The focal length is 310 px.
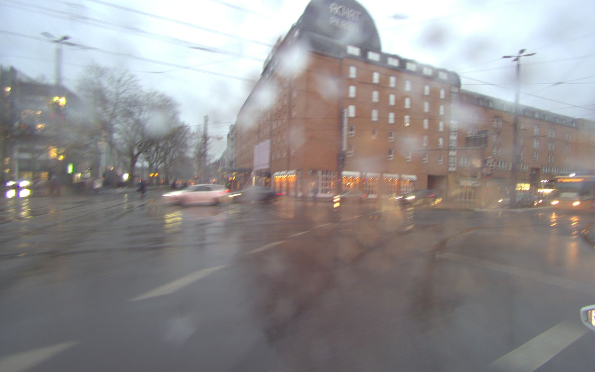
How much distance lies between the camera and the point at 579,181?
78.7ft

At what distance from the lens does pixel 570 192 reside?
79.6 ft

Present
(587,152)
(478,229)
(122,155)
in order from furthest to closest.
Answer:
1. (587,152)
2. (122,155)
3. (478,229)

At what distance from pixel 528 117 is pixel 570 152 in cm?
2057

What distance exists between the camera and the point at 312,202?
143 ft

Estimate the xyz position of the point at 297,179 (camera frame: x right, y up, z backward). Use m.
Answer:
(-0.25, 1.19, -44.07)

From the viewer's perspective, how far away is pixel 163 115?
57.7m

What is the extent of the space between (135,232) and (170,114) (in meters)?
56.0

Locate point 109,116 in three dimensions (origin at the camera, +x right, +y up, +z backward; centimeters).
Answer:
(-2992, 1093, -4804)

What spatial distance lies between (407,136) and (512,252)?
4572cm

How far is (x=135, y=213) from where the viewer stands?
492 inches

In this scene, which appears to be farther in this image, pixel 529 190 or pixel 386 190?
pixel 529 190

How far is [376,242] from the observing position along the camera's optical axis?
787 centimetres

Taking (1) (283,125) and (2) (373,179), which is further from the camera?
(1) (283,125)

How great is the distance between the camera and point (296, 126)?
146ft

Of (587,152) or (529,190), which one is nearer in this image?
(529,190)

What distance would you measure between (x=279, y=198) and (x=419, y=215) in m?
11.8

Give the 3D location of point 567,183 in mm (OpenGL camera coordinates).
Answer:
(21480, 407, -24468)

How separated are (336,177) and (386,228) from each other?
33.5m

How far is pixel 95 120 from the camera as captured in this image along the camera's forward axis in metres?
39.3

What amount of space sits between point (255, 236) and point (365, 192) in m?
37.2

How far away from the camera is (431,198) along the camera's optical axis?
24452 millimetres

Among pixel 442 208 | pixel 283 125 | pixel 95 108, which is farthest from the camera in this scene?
pixel 283 125
